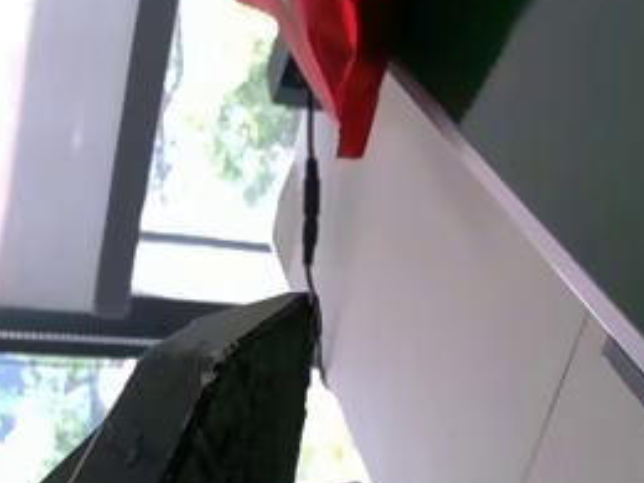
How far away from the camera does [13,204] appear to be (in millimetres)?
1037

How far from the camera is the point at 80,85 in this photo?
0.98 m

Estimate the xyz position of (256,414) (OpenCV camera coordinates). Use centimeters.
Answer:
(-0.5, 1.5, 8.5)

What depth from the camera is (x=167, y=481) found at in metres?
0.07

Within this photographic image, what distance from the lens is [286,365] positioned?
0.10 meters

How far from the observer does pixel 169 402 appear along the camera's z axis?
0.08 m

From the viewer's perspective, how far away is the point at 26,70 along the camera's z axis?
38.34 inches

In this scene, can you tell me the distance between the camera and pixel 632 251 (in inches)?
7.19

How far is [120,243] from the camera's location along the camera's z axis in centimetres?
105.3

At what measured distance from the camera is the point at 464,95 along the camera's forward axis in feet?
0.84
